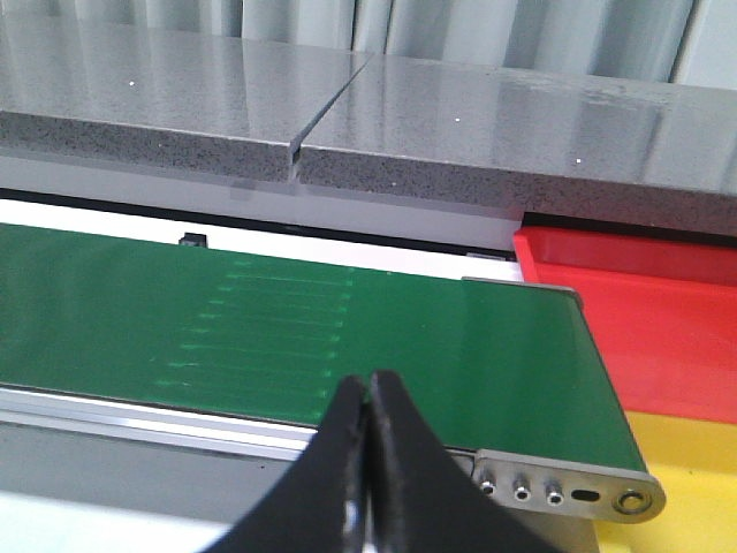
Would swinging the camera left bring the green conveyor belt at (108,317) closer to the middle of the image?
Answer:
Yes.
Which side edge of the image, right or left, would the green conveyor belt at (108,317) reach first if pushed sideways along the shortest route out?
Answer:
Left.
